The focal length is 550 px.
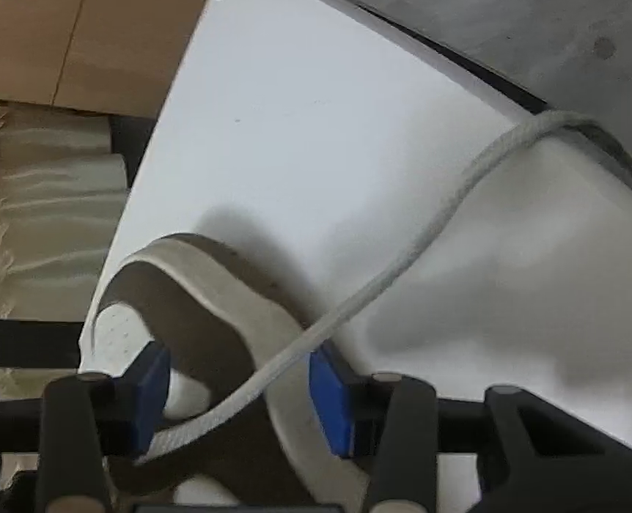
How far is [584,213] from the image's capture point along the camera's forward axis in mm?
133

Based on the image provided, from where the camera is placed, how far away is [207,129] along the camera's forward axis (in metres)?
0.267

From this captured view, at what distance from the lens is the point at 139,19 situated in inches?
33.00

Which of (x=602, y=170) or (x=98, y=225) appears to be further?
(x=98, y=225)

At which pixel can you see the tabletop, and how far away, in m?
[322, 105], 0.207 m

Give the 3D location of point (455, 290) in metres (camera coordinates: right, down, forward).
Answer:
(0.043, 0.011, 0.164)

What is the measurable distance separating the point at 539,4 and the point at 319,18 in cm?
45.3

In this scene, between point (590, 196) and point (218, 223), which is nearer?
point (590, 196)

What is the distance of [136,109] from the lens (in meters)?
0.951

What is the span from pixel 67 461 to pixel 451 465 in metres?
0.124

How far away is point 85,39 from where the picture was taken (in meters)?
0.805

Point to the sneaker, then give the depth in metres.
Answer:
[204, 286], 0.202 metres

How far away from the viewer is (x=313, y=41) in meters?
0.210

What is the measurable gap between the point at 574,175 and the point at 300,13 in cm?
13.7

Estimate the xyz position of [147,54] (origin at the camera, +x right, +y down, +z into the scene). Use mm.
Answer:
(-294, -360, 894)

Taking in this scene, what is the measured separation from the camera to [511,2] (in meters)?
0.558

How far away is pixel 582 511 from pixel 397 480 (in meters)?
0.025

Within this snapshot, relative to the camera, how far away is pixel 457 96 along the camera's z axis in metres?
0.161

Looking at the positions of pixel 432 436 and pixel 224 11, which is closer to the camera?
pixel 432 436
